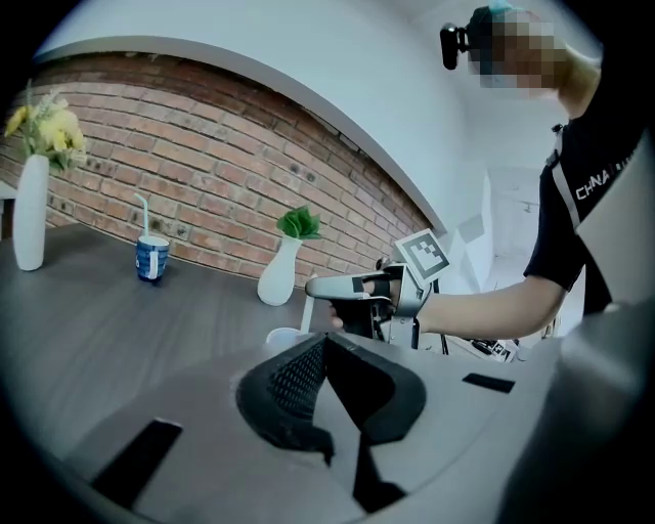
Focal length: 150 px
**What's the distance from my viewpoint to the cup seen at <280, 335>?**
20.4 centimetres

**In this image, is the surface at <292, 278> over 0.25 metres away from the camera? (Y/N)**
Y

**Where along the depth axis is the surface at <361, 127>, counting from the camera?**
46.3 centimetres

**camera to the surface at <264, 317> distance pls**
35.5 centimetres

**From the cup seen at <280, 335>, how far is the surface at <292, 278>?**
26.1 centimetres

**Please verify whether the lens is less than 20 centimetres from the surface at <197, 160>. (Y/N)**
N

